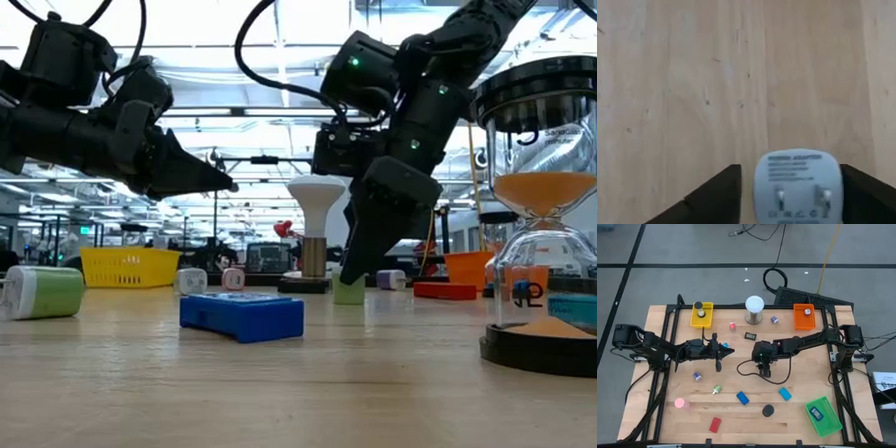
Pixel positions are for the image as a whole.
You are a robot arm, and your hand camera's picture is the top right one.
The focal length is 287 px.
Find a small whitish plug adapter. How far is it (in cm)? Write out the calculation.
Location: (796, 190)
Edges: (754, 194), (842, 194)
Size in the image = 842 - 754 = 88 px
Real size ≈ 3.0 cm
Depth = focal length · real size / size in the image = 287 · 3.0 / 88 = 9.8 cm
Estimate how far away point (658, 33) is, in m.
0.138
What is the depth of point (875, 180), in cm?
8.9
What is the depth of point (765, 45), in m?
0.136
